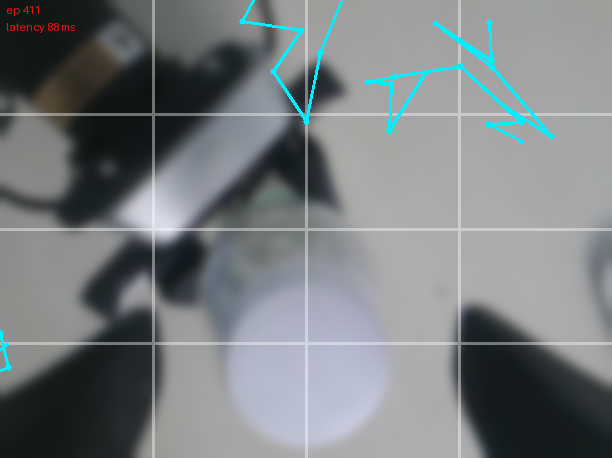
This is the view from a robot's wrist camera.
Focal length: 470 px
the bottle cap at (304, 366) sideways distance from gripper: 0.002m to the left
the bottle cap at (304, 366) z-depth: 0.112m
